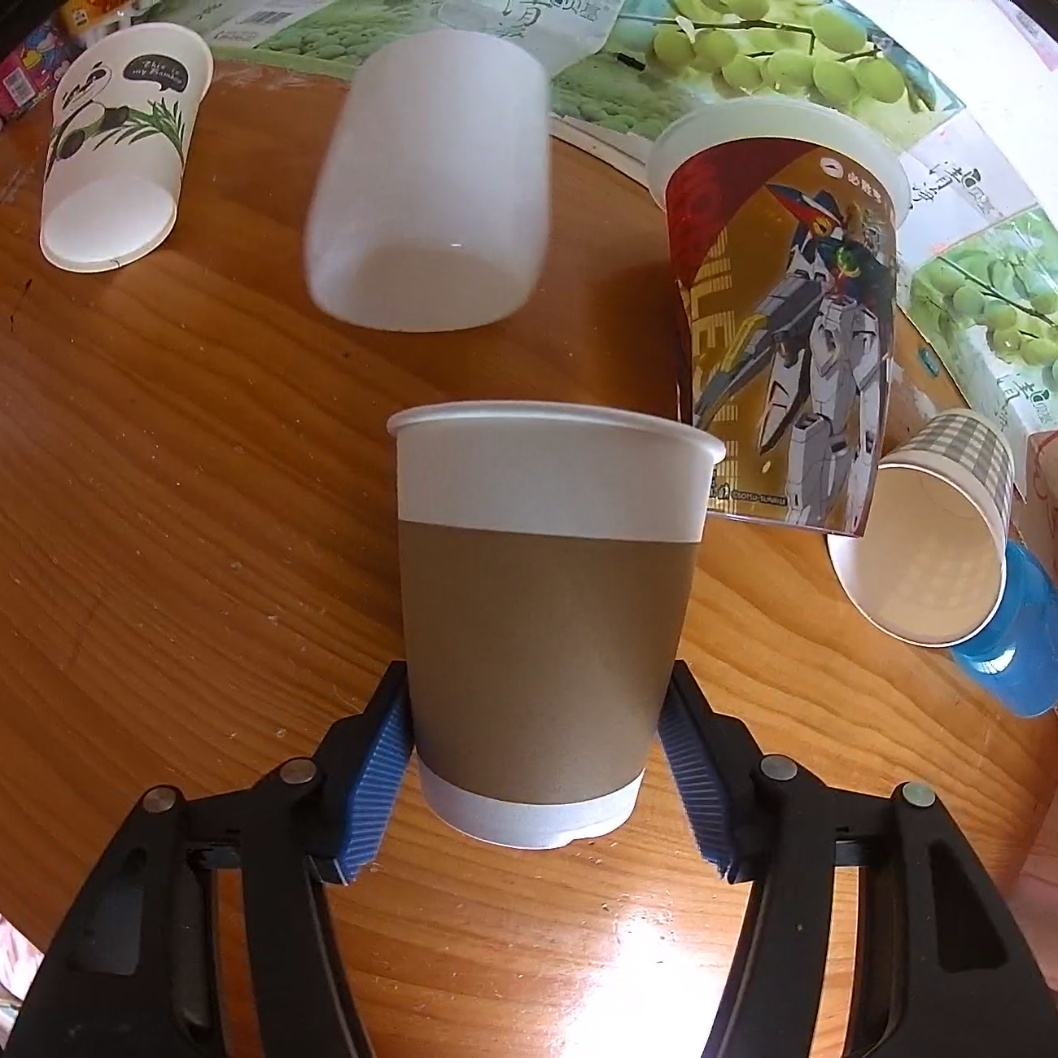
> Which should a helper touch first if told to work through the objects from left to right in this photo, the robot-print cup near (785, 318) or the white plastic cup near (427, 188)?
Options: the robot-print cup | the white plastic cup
the white plastic cup
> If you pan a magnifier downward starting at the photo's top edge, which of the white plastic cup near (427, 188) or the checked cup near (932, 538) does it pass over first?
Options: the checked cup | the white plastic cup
the white plastic cup
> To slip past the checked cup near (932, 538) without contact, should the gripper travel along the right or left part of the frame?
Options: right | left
left
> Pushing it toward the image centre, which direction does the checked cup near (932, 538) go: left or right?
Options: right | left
left
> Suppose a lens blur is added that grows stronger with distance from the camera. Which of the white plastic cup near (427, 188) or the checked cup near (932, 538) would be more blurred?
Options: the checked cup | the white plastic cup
the checked cup
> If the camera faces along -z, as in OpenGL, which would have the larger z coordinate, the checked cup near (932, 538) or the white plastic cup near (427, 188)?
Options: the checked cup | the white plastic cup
the white plastic cup
